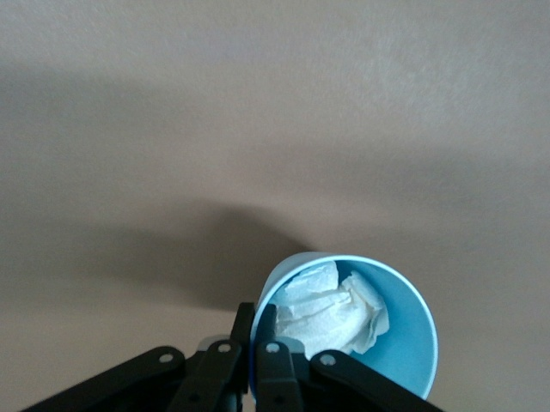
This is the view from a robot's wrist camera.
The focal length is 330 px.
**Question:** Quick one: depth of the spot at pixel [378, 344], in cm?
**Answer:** 17.7 centimetres.

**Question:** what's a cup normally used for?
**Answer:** It's normally used for holding drinks.

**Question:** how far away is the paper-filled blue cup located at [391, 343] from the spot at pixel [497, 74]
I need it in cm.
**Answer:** 16.3 centimetres.

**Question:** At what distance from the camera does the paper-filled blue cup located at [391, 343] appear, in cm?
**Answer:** 17.0 centimetres.

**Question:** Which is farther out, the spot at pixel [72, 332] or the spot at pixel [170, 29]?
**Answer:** The spot at pixel [72, 332].

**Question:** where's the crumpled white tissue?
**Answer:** inside the blue cup

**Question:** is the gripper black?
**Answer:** Yes, the gripper is mostly black.

